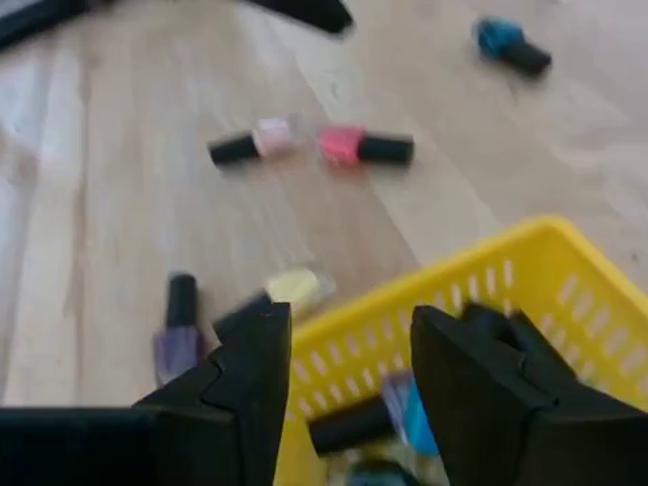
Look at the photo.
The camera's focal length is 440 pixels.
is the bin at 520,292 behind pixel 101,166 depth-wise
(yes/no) No
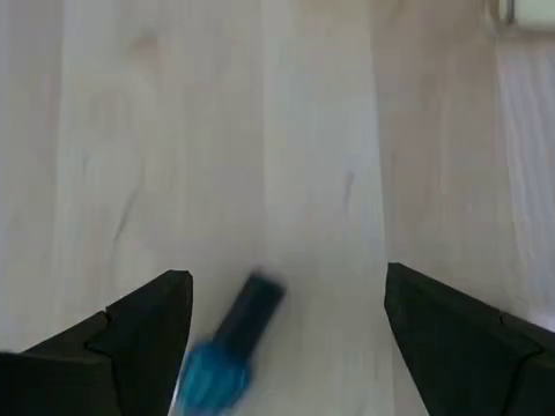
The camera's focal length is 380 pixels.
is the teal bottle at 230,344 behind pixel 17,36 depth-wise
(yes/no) No
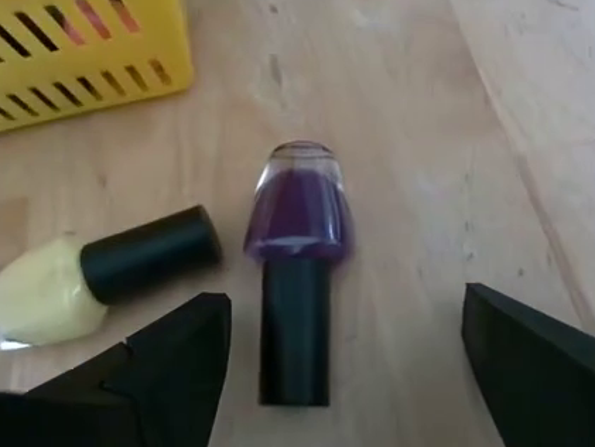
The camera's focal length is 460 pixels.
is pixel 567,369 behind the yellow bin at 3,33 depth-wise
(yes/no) No
